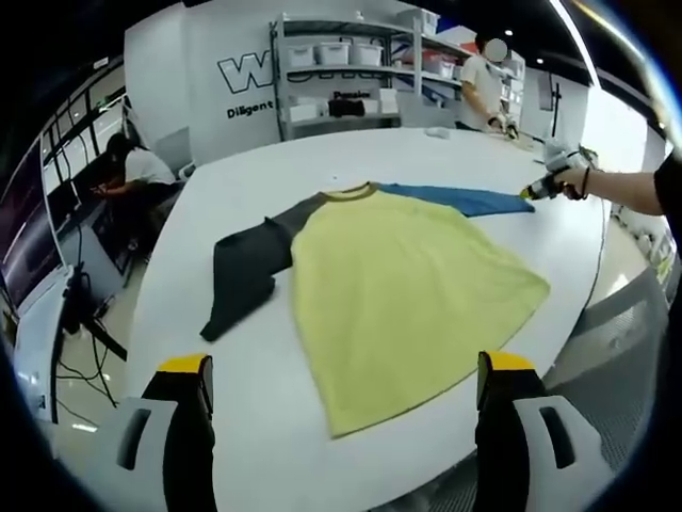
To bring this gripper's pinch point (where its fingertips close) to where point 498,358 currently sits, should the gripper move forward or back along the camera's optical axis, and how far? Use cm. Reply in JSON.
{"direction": "back", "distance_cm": 4.1}

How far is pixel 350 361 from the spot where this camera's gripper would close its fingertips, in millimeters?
106

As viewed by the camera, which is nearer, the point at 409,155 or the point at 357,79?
the point at 409,155

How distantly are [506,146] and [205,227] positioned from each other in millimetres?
1614

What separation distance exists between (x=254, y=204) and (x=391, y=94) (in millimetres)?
2386

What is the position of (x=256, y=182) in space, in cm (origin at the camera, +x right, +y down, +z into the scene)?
(-25.4, -20.7, 58.1)

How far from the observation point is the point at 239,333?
0.24m

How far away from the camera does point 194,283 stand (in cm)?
30.4

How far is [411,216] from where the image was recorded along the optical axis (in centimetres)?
40.7

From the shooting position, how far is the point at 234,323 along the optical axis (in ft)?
0.83

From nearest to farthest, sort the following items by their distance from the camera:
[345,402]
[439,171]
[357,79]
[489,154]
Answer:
1. [345,402]
2. [439,171]
3. [489,154]
4. [357,79]

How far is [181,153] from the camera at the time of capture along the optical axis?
1438mm

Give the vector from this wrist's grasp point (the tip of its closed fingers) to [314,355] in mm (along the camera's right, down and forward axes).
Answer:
(-30, 54, 96)

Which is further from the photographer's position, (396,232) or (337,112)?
(337,112)

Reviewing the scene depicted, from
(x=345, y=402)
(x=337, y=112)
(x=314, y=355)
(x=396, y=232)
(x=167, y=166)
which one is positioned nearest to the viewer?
(x=345, y=402)

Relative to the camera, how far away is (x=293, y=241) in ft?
1.15

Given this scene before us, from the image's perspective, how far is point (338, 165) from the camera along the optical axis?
638mm

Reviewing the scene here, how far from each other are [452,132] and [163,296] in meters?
1.56

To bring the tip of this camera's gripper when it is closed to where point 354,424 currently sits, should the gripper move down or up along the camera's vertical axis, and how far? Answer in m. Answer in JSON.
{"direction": "down", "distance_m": 0.101}

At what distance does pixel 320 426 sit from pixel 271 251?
26.1cm

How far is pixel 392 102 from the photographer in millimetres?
2071

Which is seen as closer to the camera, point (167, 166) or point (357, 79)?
point (167, 166)

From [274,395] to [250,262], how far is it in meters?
0.20

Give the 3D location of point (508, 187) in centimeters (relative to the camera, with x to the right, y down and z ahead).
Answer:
(50.4, -21.4, 54.5)

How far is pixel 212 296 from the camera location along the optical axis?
0.28 metres

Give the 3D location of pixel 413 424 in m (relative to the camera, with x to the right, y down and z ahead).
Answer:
(0.063, 0.155, 0.161)

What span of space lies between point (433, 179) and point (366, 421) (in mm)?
566
